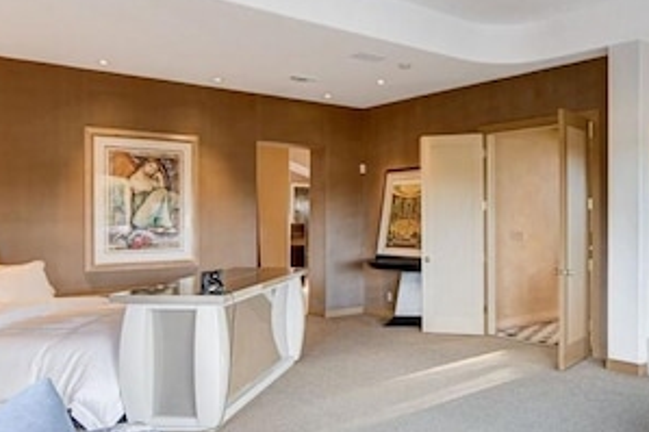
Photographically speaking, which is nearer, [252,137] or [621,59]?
[621,59]

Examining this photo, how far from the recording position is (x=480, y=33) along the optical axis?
20.7 ft

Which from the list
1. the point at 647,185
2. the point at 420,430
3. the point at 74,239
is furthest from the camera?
the point at 74,239

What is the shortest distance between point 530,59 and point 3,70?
16.5 ft

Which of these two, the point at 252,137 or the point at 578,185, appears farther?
the point at 252,137

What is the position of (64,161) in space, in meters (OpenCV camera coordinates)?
(-2.51, -0.55, 7.32)

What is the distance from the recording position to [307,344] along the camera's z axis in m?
7.12

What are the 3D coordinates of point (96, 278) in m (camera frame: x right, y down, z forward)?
(-2.25, 0.64, 7.47)

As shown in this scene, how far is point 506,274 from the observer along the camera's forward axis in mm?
7934

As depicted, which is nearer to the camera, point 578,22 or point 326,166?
point 578,22

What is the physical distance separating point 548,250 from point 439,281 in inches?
72.5

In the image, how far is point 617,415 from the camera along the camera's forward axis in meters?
4.29

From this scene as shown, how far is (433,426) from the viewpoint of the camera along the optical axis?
4.32 metres

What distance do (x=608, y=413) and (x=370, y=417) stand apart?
5.46 feet

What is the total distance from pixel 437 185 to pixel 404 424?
11.9ft

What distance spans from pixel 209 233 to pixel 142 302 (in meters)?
3.60

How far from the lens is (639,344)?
5378mm

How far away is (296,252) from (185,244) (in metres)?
4.62

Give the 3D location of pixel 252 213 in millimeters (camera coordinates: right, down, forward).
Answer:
(-800, -33, 8403)

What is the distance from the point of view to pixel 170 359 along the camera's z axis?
469 centimetres

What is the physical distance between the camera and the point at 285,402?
5062mm

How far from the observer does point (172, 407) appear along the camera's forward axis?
4691 mm

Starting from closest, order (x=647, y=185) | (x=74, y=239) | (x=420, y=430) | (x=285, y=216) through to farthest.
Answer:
1. (x=420, y=430)
2. (x=647, y=185)
3. (x=74, y=239)
4. (x=285, y=216)
